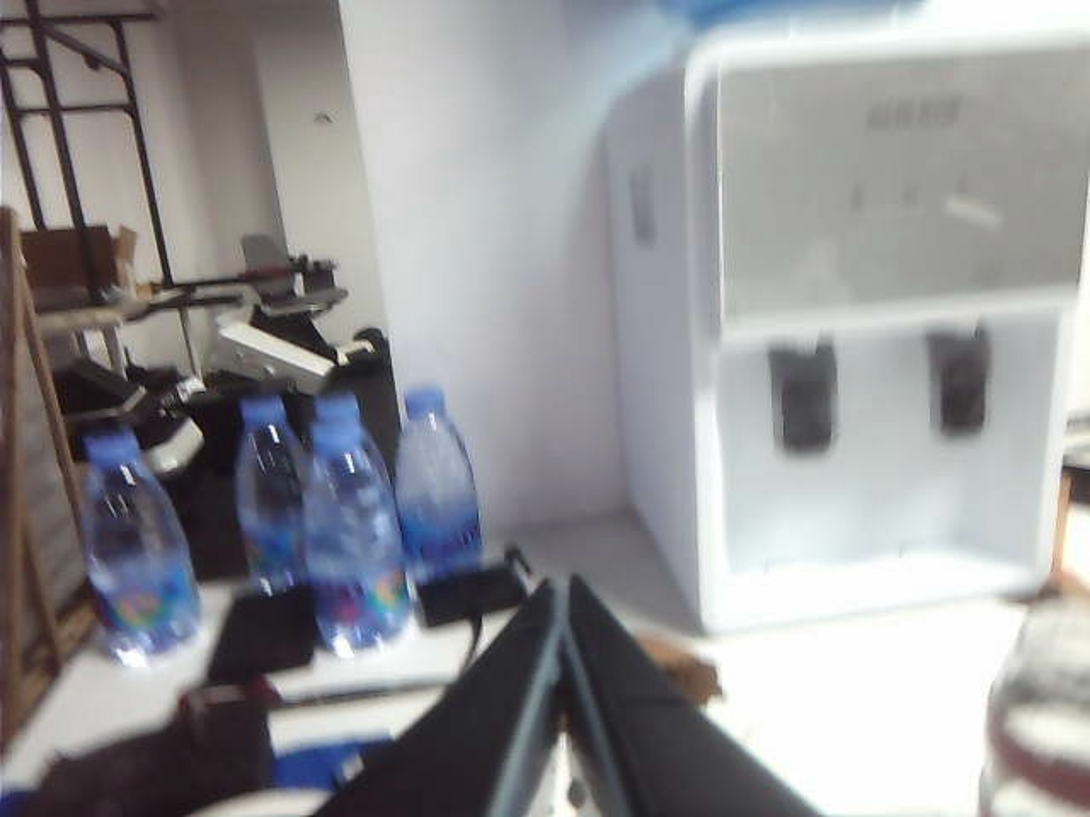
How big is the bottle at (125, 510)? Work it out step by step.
Physical size: about 17.0 cm
Edges: (106, 433), (161, 653)
Apparent size = sqrt((161 - 106)^2 + (653 - 433)^2) = 227 px
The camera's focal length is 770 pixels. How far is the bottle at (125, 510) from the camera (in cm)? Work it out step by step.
Depth = focal length * physical size / apparent size = 770 * 17.0 / 227 = 57.7 cm
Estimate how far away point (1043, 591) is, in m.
0.556
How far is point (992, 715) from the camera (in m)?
0.309
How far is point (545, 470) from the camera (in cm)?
73.3
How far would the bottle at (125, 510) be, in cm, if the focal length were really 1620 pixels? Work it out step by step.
Depth = focal length * physical size / apparent size = 1620 * 17.0 / 227 = 121.3 cm
